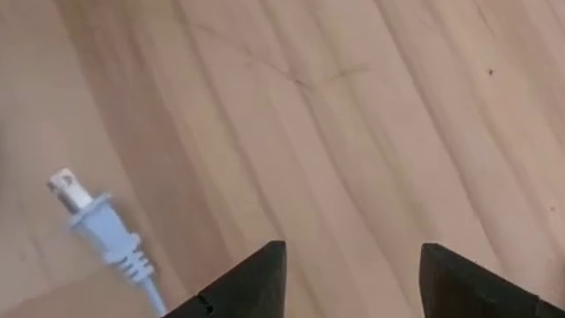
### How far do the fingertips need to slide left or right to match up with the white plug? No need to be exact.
Left 10 centimetres.

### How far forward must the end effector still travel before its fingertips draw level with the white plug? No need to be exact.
6 centimetres.

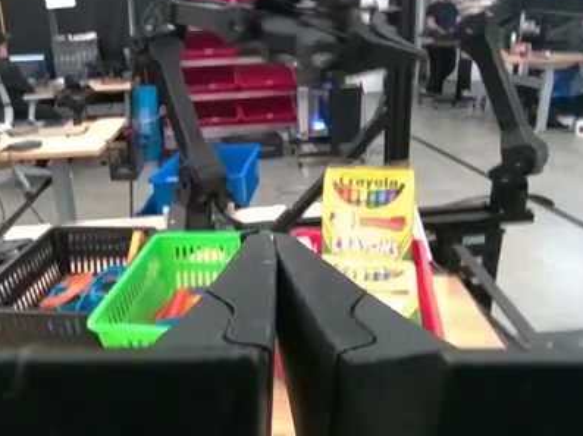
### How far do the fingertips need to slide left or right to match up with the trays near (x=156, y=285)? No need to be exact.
Left 8 centimetres.

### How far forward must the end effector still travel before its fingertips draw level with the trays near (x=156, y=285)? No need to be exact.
27 centimetres.

